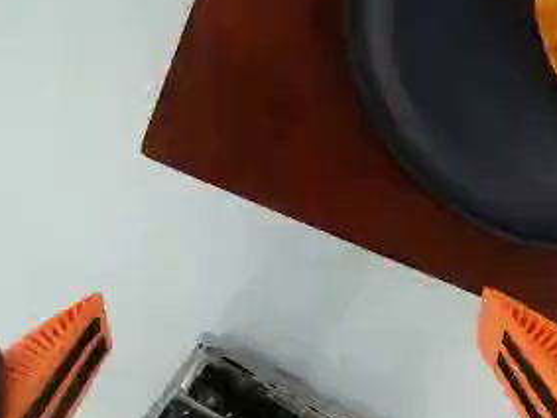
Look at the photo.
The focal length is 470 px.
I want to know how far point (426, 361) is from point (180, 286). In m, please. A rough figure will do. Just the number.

0.55

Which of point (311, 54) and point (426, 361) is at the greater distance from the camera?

point (426, 361)

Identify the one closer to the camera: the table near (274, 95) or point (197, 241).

table near (274, 95)

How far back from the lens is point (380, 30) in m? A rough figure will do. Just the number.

0.25

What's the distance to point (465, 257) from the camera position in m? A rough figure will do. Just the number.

0.26

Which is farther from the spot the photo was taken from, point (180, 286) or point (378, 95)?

point (180, 286)

